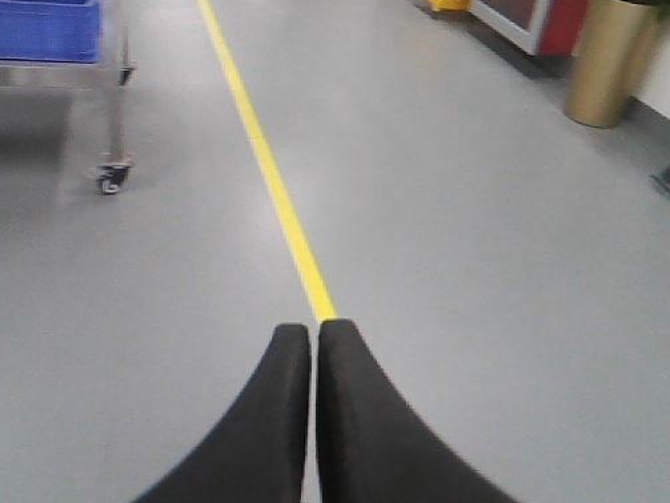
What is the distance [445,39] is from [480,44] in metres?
0.190

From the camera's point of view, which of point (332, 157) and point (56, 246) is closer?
point (56, 246)

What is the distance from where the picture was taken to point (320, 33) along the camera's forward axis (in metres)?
3.374

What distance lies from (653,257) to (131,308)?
1542mm

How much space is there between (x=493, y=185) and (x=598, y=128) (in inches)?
34.15

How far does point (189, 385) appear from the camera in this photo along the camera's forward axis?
141.2 cm

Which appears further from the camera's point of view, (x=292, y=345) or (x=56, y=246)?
(x=56, y=246)

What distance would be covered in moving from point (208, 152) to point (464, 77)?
147.4cm

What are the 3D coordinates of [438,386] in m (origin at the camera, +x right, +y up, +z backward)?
(0.231, -0.300, -1.508)

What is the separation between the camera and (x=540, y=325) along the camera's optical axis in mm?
1728

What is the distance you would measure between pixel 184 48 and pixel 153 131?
2.780 ft

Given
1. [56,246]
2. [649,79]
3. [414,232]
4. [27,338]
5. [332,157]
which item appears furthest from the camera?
[649,79]

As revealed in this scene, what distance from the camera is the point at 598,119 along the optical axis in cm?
281.4

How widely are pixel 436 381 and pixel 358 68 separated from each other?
191.5 cm

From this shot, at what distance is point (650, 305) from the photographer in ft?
6.121

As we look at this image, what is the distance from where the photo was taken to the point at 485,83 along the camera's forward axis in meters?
3.113

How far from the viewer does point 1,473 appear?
47.07 inches

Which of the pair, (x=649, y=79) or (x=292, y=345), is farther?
(x=649, y=79)

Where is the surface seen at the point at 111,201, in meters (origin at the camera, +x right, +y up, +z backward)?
(-0.656, 0.146, -1.909)

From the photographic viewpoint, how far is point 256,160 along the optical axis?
7.265 feet

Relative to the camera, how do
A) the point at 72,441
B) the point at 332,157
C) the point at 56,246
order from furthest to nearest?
the point at 332,157 → the point at 56,246 → the point at 72,441

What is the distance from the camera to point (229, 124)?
240.3 centimetres

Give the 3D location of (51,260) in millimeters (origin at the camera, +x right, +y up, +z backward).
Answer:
(-723, -22, -1670)
